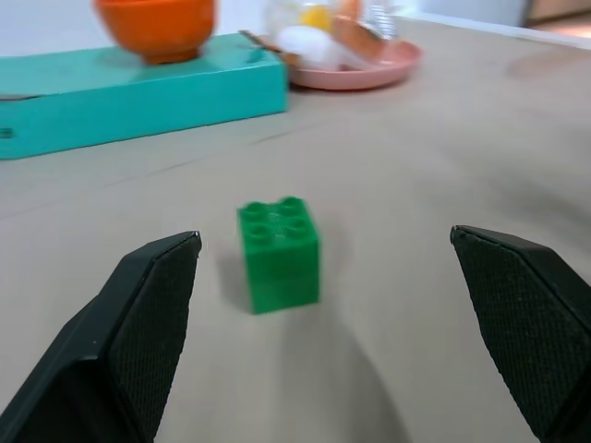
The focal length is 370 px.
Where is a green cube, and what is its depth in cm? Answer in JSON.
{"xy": [280, 234], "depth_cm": 15.2}
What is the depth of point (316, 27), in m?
0.402
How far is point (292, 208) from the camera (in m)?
0.161
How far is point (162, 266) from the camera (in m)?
0.075
